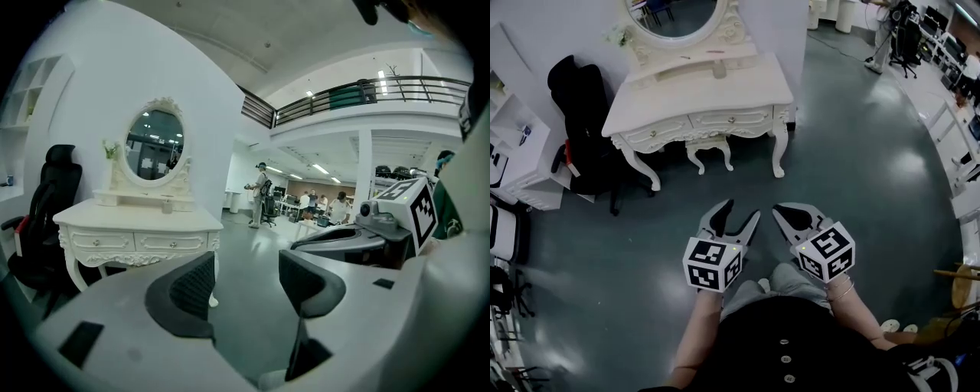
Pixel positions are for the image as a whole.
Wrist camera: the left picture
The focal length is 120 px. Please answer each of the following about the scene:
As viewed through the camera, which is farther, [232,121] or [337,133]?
[337,133]

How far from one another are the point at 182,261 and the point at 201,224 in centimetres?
64.4

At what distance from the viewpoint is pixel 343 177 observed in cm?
481.9

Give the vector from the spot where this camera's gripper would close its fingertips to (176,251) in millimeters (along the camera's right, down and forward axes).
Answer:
(-397, 248, 420)

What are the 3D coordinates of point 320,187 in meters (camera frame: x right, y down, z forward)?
(3.488, -0.385, 5.173)

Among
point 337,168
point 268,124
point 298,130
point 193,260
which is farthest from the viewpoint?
point 337,168

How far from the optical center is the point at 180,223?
584 mm

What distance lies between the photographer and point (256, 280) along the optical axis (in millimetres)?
1139

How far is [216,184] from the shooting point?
107.8cm

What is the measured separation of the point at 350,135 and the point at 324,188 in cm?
408.1

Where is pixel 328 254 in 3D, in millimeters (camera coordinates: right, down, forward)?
(81, 61, 96)

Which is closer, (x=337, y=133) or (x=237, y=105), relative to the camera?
(x=237, y=105)

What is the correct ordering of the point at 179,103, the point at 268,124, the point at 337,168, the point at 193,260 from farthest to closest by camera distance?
the point at 337,168, the point at 268,124, the point at 179,103, the point at 193,260

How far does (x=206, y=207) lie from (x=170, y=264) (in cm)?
105.1

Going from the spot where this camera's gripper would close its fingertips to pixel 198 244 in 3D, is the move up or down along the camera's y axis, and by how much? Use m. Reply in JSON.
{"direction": "down", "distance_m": 0.224}

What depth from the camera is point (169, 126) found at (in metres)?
0.729

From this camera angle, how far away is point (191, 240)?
571 mm

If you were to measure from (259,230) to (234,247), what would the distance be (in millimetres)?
1227

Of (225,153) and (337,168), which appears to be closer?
(225,153)

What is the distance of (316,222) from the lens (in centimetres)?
244.6

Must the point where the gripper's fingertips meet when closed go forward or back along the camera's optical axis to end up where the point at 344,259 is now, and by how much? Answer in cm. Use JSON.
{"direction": "back", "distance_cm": 2.3}

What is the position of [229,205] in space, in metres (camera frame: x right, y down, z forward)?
(-0.656, 0.334, 3.884)

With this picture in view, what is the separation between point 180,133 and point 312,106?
3179 millimetres

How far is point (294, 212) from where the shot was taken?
5.372 m

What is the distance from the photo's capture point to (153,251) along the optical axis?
468 mm

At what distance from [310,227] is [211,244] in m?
2.226

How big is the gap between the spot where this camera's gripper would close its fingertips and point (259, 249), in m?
1.976
